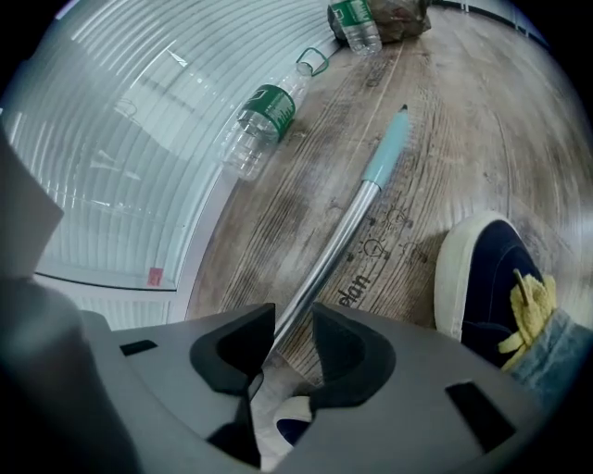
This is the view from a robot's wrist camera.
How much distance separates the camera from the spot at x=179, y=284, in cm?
Roughly 28.5 cm from the viewpoint.
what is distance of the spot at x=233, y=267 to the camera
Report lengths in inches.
9.5 in from the camera.
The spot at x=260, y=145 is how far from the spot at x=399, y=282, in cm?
Approximately 27.5 cm.
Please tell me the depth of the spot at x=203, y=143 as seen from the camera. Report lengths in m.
That's 0.232 m.
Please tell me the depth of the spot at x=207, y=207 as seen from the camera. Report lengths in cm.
Approximately 28.0 cm.
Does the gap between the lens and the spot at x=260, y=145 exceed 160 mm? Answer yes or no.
yes
